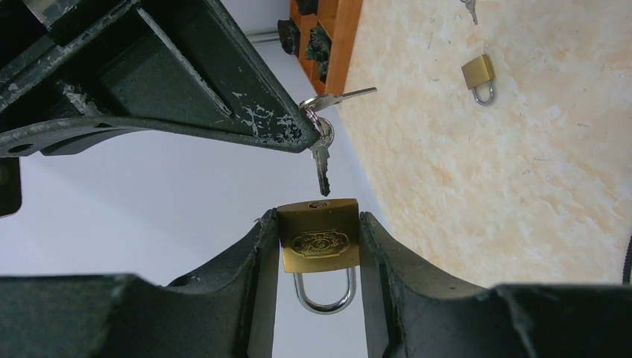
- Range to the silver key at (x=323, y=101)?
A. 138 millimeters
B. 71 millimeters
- A.
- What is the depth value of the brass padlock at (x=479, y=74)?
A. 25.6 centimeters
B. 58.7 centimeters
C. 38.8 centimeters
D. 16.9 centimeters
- C.
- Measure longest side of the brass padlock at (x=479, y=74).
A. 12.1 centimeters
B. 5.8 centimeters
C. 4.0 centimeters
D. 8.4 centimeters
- B.
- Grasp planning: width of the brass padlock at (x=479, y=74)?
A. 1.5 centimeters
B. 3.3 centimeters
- B.
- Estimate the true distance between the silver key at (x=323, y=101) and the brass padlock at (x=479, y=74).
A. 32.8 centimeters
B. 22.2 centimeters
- A.
